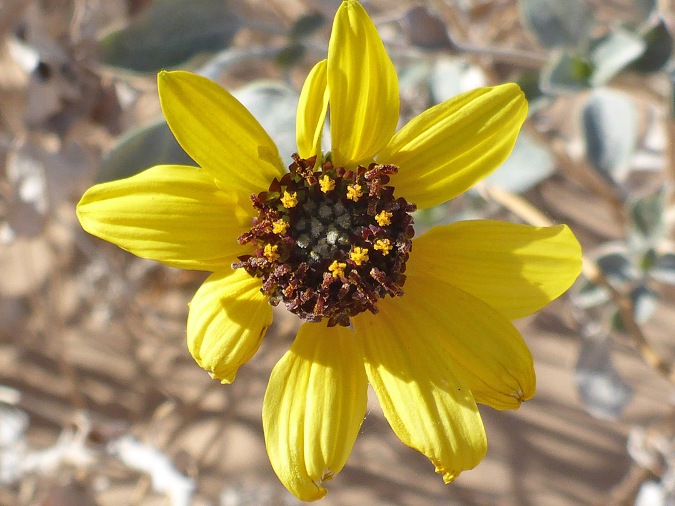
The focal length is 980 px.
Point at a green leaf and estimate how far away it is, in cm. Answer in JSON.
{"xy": [142, 152], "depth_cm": 10.4}
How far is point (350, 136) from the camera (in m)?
0.083
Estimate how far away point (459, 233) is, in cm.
8.4
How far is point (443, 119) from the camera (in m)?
0.081
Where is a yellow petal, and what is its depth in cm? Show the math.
Position in the image: (314, 408)
Edge pixels: (297, 497), (329, 328)
Apparent span = √((329 − 297)² + (497 − 328)²) = 172 px
Real span ≈ 1.5 cm
Distance = focal length × real span ÷ apparent span = 980 × 1.5 ÷ 172 = 8.5 cm
